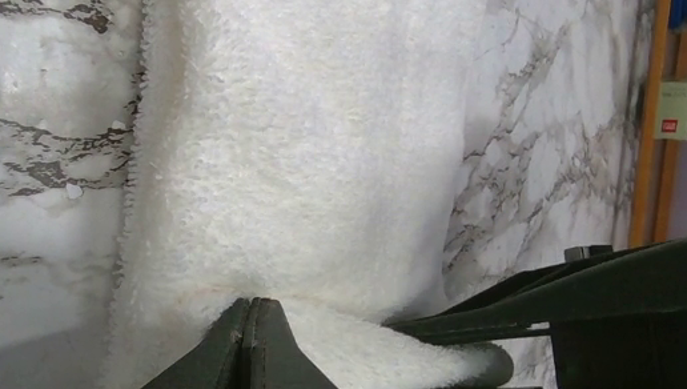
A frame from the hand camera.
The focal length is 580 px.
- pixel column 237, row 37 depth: 129 millimetres.
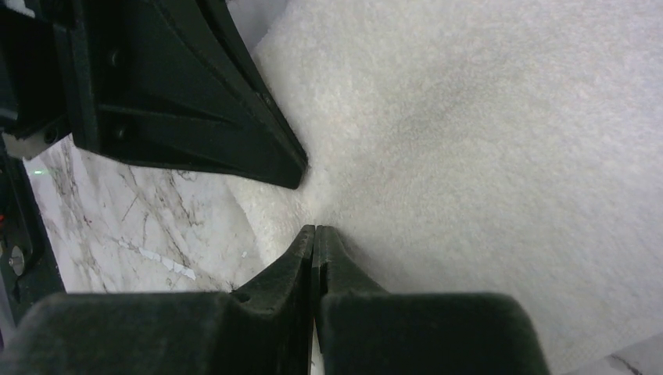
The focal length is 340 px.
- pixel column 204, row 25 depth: 112 millimetres.
